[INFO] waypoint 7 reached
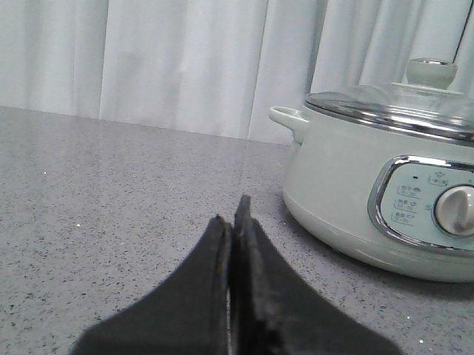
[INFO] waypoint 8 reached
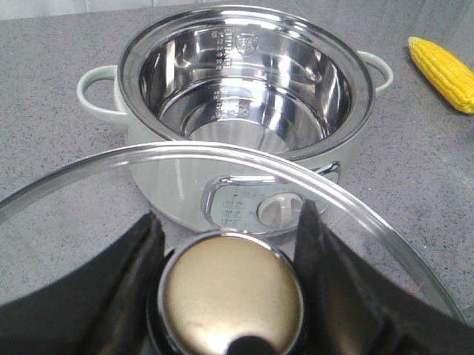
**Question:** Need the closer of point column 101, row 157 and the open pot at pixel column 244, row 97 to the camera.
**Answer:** point column 101, row 157

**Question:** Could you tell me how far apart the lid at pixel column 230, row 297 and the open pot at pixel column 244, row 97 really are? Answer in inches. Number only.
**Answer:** 14.8

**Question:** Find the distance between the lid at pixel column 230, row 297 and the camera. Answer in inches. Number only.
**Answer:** 3.7

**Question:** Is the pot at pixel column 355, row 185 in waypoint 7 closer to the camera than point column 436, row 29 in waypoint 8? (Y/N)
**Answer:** Y

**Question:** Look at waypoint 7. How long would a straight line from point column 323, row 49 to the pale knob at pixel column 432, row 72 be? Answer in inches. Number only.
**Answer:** 15.6

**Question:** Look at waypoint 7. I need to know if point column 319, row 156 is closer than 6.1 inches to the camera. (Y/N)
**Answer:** N

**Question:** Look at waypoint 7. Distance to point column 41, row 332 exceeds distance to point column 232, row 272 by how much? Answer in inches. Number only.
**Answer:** 4.1

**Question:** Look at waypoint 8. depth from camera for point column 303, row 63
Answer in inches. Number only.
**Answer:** 16.2

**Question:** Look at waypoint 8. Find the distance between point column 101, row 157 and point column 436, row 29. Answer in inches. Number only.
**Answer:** 29.1

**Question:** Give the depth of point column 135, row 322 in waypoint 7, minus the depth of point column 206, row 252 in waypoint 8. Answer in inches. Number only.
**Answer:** -1.7

